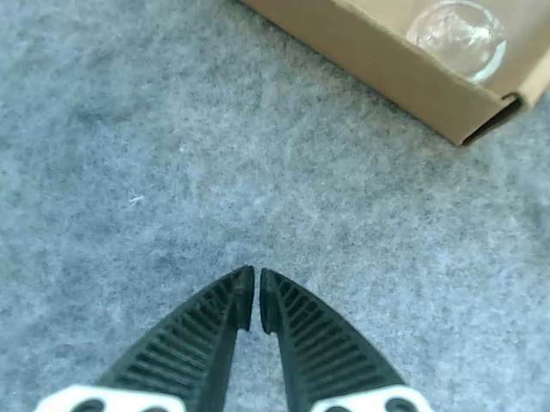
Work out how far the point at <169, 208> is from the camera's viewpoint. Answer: 5.9 in or so.
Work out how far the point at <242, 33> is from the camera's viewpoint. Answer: 6.4 in or so.
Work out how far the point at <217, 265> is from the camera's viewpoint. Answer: 5.7 in or so.
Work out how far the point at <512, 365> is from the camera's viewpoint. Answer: 5.2 in or so.
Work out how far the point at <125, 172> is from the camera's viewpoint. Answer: 6.1 in or so.
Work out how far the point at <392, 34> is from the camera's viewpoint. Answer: 4.5 in or so.
